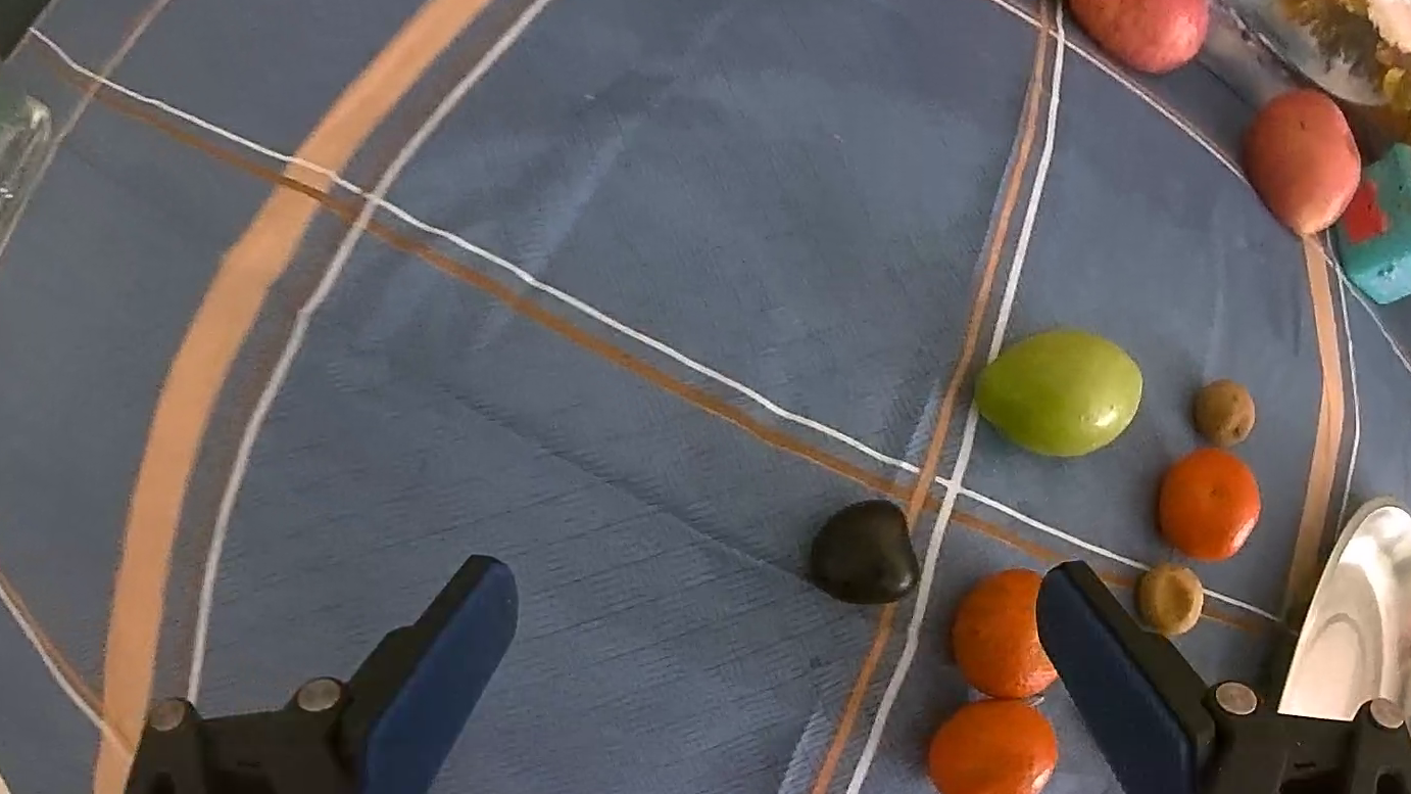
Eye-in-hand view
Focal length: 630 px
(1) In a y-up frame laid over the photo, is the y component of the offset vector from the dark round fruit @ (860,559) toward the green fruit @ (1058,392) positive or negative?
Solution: Positive.
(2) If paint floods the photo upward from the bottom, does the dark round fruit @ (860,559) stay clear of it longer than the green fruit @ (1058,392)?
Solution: No.
